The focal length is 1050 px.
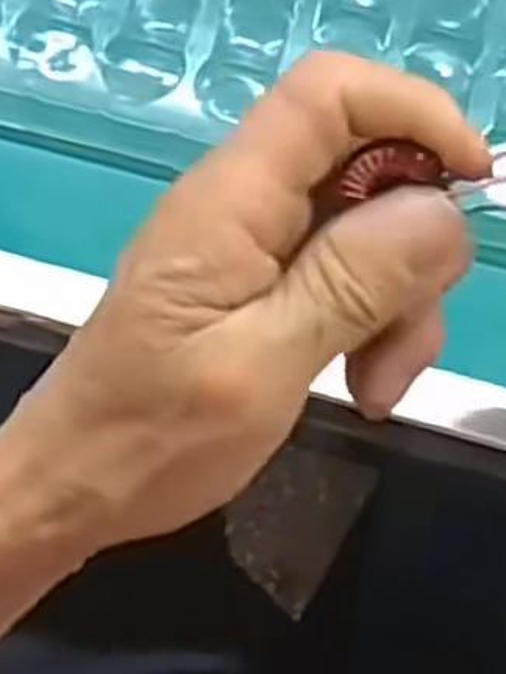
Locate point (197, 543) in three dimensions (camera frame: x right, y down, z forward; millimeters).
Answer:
(-29, 107, 574)

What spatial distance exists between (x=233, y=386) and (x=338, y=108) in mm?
62

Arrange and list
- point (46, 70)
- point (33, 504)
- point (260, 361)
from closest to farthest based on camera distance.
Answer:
point (260, 361), point (33, 504), point (46, 70)

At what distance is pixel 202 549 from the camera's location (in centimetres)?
57.3

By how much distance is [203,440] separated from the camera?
22.1 cm

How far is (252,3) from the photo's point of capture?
382mm

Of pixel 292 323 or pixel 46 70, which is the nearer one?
pixel 292 323

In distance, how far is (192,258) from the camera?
0.709 feet

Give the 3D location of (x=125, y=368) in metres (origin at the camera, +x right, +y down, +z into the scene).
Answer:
(-0.027, 0.006, 0.222)

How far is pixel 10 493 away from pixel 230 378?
6.5 cm

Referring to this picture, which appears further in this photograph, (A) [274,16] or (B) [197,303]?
(A) [274,16]

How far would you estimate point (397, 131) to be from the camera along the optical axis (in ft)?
0.721

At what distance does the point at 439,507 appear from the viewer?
60.3 centimetres

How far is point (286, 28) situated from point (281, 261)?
0.182m

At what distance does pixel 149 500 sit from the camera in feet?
0.762

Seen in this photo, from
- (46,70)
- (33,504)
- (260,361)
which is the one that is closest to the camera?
(260,361)

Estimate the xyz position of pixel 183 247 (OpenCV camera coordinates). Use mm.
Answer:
(-14, -19, 217)

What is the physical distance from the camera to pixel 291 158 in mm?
217

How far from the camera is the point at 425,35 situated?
0.383 meters

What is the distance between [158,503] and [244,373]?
39 mm
